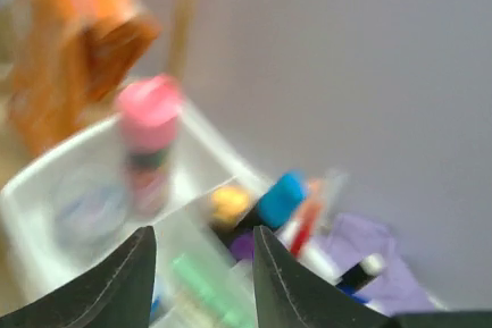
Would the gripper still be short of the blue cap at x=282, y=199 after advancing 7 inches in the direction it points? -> no
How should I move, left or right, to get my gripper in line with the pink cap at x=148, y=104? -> left
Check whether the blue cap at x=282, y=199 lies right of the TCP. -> yes
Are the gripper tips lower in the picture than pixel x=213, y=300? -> no
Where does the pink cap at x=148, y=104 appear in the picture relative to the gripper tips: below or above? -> above
